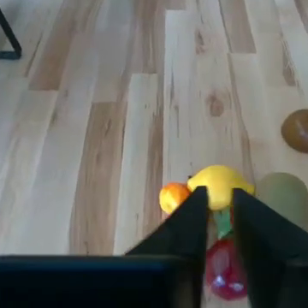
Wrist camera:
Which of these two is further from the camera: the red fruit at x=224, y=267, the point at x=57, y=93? The point at x=57, y=93
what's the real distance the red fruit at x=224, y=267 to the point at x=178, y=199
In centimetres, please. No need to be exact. Around 7cm
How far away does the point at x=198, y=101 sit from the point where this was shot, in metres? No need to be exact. Around 0.34m
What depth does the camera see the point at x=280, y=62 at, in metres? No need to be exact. Around 0.37m
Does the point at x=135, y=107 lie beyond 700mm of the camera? No
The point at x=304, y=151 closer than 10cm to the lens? No
